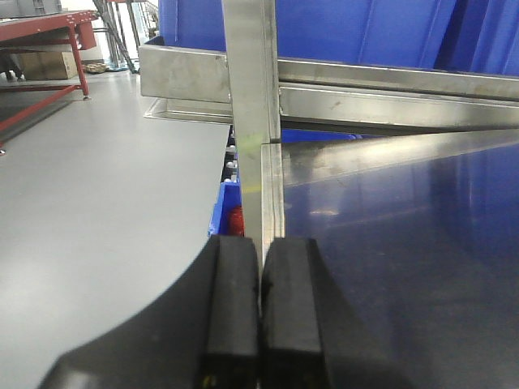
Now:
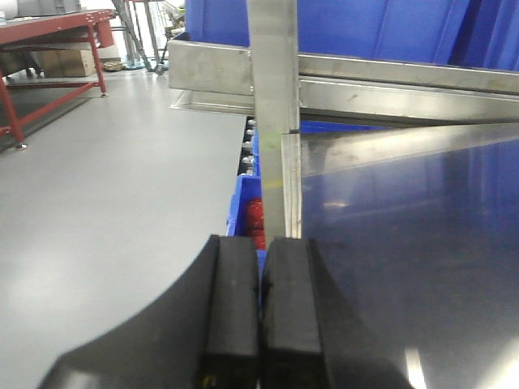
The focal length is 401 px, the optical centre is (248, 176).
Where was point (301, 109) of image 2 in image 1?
[282, 117]
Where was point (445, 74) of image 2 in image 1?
[431, 80]
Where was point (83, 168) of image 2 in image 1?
[63, 174]
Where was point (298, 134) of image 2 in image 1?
[279, 144]
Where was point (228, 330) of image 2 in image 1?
on the gripper
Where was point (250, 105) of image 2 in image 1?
[229, 113]
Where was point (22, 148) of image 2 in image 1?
[1, 154]
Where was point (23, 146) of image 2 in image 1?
[1, 151]
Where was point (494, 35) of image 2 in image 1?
[481, 37]
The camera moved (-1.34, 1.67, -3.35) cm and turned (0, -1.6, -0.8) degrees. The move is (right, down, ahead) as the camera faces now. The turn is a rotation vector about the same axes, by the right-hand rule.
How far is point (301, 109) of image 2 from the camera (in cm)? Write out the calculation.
In image 1: (282, 117)
Lens distortion: small
Corrected for the turn = (282, 117) rotated by (0, 1.6, 0.8) degrees = (294, 117)
Disparity in y = 117 − 109 = 8 px, too small to triangulate
Depth by eye ≈ 58.1 cm
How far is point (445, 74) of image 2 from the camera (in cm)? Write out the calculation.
In image 1: (431, 80)
Lens distortion: small
Corrected for the turn = (431, 80) rotated by (0, 1.6, 0.8) degrees = (446, 81)
Disparity in y = 81 − 74 = 7 px, too small to triangulate
Depth by eye ≈ 58.4 cm
